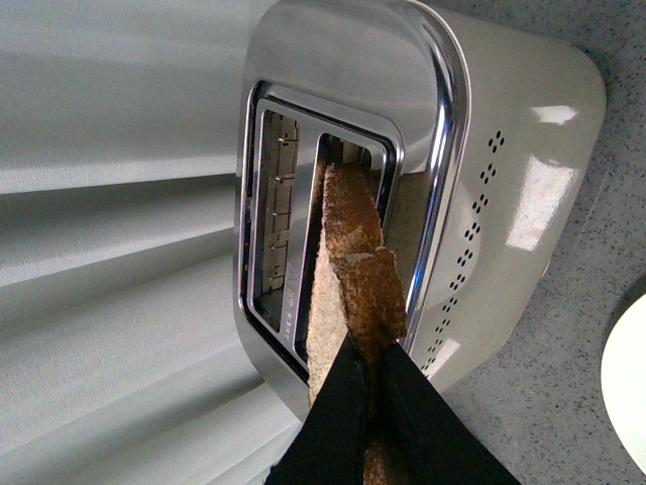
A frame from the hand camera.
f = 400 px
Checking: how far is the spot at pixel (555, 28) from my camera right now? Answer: Around 0.261m
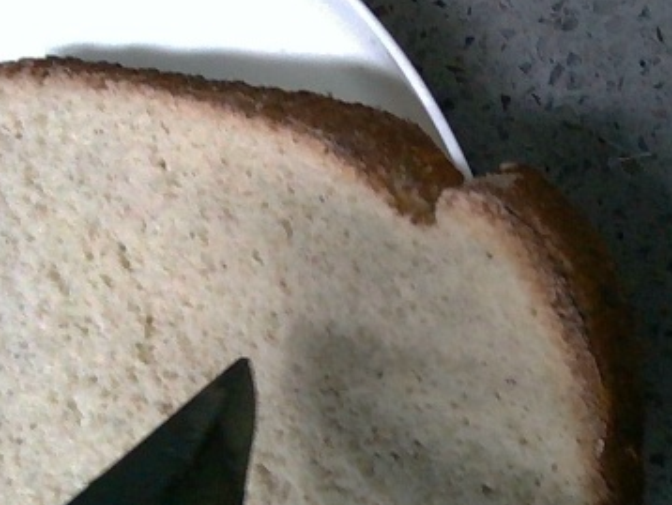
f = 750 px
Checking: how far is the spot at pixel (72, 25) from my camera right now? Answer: Around 0.156m
